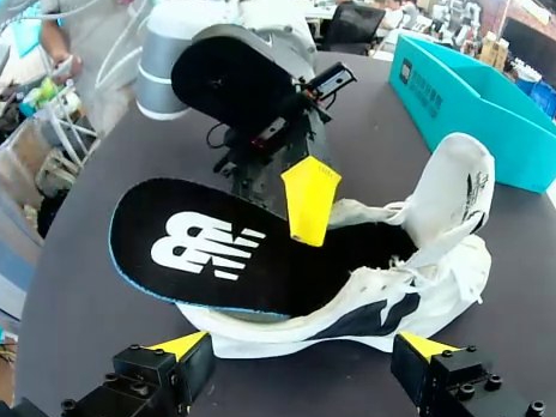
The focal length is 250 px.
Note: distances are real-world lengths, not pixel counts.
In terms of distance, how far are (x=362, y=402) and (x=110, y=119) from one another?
1.106m

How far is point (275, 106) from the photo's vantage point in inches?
6.59

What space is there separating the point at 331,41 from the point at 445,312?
63.79 inches

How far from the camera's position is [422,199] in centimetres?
14.4

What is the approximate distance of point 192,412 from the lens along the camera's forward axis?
158mm

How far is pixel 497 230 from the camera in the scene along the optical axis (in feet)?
0.854

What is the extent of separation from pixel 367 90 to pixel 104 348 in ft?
2.116

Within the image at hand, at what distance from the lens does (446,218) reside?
0.411ft

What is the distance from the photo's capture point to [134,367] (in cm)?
6.0

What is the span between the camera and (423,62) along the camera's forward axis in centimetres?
35.4

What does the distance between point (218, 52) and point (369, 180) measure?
0.249m

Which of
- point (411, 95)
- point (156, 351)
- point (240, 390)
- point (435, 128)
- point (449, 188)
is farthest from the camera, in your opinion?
point (411, 95)

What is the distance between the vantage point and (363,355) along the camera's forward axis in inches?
7.32

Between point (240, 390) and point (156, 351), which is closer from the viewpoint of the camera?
point (156, 351)

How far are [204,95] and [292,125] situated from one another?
68mm

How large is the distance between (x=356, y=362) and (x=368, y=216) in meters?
0.131

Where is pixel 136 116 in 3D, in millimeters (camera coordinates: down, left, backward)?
(-219, 327, -488)

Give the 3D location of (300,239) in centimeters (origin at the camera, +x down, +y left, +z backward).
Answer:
(1.5, -1.1, -12.3)

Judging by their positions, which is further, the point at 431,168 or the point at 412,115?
the point at 412,115

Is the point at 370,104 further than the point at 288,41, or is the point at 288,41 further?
the point at 370,104

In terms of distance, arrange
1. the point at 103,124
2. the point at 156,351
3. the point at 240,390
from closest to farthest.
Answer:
the point at 156,351 → the point at 240,390 → the point at 103,124

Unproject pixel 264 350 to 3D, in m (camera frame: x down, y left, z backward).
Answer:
(0.114, 0.013, -0.181)

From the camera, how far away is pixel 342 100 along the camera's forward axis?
467 mm
